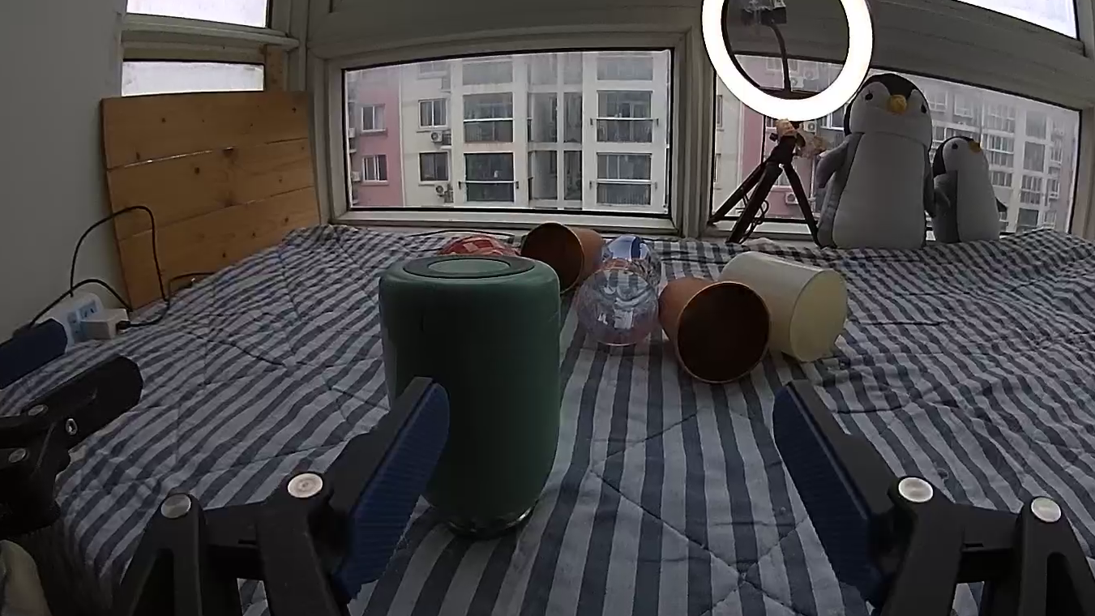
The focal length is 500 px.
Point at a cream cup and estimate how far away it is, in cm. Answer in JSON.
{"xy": [789, 305], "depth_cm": 34.3}
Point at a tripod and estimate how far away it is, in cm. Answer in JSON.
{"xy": [784, 151], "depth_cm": 67.6}
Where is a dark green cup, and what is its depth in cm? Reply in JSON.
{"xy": [471, 386], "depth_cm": 17.3}
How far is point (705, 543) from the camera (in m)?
0.191
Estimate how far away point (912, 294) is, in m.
0.496
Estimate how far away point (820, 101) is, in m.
0.598
